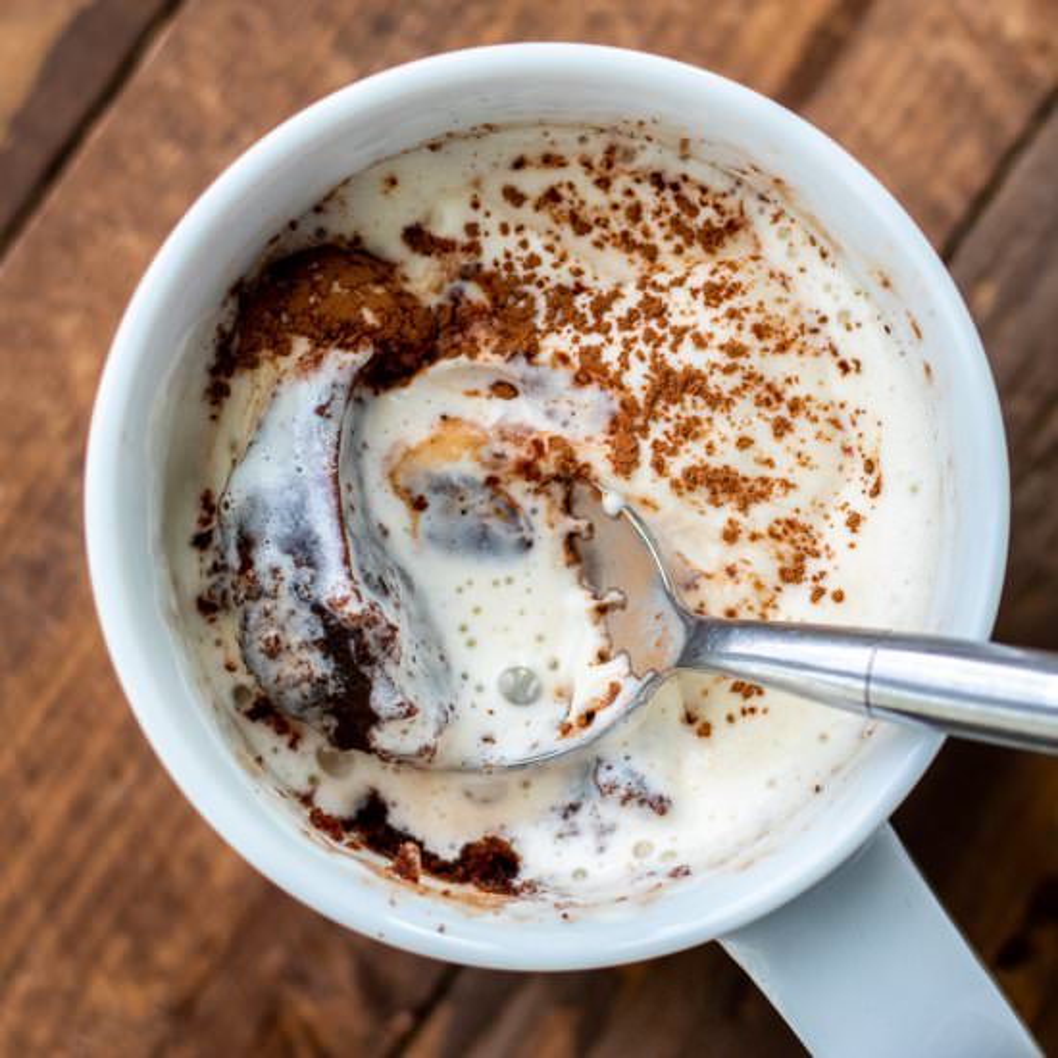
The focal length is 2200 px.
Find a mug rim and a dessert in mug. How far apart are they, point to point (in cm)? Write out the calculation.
Mug rim: at (124, 591), depth ≈ 19.7 cm
Dessert in mug: at (474, 524), depth ≈ 21.8 cm
Gap in the image plane ≈ 3.1 cm
Depth gap = 21.8 − 19.7 = 2.1 cm
Straight-line distance = √(gap in the image plane² + depth gap²) = √(3.1² + 2.1²) = 3.7 cm
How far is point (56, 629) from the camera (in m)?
0.24
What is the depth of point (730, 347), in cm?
21.3
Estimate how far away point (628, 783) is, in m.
0.22
